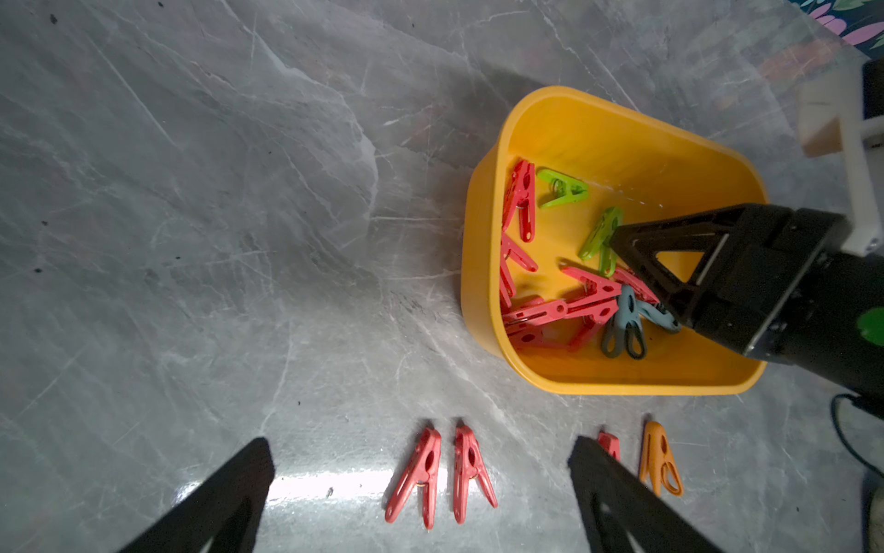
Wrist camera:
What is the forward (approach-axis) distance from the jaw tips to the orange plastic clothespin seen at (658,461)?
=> 0.102 metres along the approach axis.
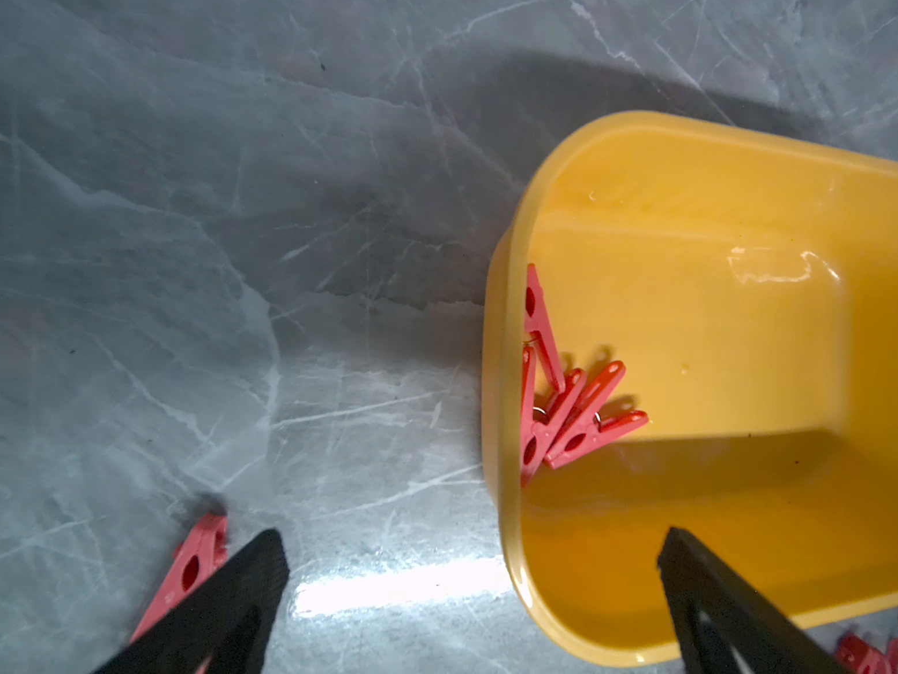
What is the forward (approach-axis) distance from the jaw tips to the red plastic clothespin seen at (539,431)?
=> 0.068 metres along the approach axis.
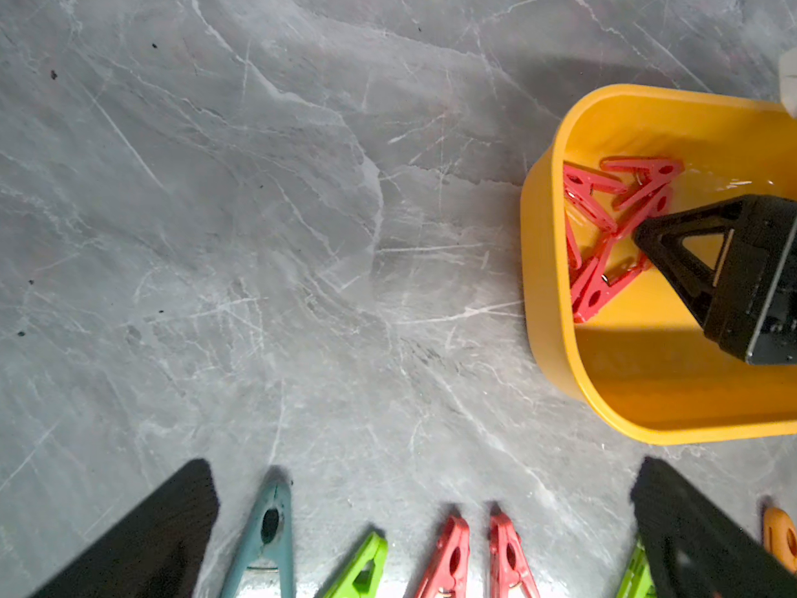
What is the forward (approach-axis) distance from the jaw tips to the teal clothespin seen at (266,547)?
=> 0.058 metres along the approach axis.
